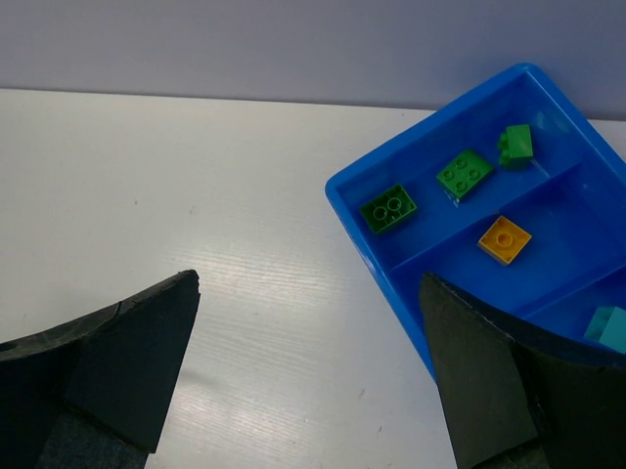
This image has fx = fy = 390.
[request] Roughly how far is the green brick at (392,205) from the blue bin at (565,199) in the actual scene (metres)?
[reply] Estimated: 0.157 m.
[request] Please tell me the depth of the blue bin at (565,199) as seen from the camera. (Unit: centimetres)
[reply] It's roughly 34.9 cm from the lens.
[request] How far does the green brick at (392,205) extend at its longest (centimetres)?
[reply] Looks like 4.8 cm.
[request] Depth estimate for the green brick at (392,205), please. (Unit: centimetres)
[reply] It's about 37.7 cm away.
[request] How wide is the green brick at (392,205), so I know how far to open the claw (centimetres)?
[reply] Close to 3.2 cm.
